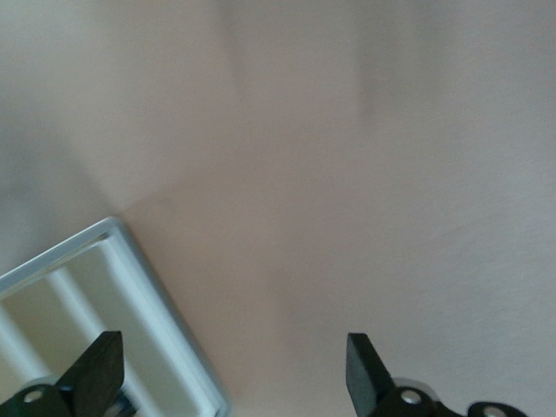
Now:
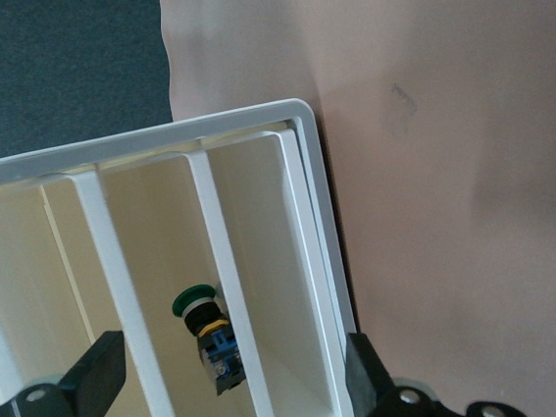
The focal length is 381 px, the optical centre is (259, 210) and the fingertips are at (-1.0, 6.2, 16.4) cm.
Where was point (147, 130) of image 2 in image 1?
[20, 267]
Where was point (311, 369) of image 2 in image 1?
[182, 396]
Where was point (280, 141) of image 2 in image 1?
[107, 245]
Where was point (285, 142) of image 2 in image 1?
[111, 244]
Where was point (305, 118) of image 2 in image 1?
[119, 226]
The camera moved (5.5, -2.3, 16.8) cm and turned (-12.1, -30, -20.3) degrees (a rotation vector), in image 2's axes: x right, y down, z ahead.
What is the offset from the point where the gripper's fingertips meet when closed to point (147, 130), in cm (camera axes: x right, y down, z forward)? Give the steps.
Match in image 1: (20, 267)
Lens distortion: small
Corrected for the turn = (20, 267) rotated by (12.1, 30, 20.3) degrees = (251, 142)
Shift in x = 251 - 147 = 104 px
Pixels from centre = 251 - 259 = -8 px
Depth = (focal length · move right - pixels from centre · move ahead) / shift = (381 · 5.5 - (-8) · 16.8) / 104 = (2095.5 - (-134.4)) / 104 = 2229.9 / 104 = 21.4 cm
Right of the camera = (x - centre x) · depth / focal length = (147 - 259) · 21.4 / 381 = -6.3 cm
Down from the camera = (y - centre y) · depth / focal length = (130 - 210) · 21.4 / 381 = -4.5 cm
Offset = (right, down, depth) - fingertips = (-6.3, -4.5, 21.4) - (-1.0, 6.2, 16.4) = (-5.3, -10.7, 5.0) cm
Between the fingers? no
